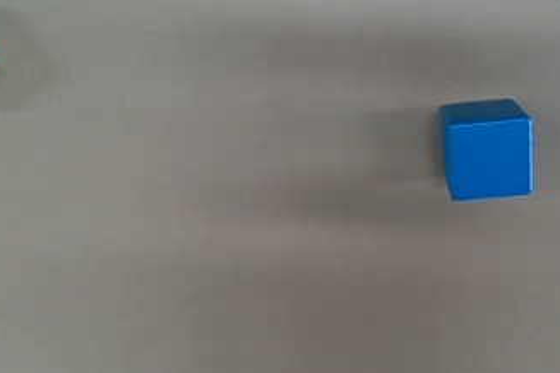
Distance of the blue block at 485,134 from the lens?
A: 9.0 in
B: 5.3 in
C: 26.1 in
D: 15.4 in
D
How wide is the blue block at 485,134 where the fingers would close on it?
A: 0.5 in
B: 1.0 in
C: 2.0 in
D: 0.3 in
C
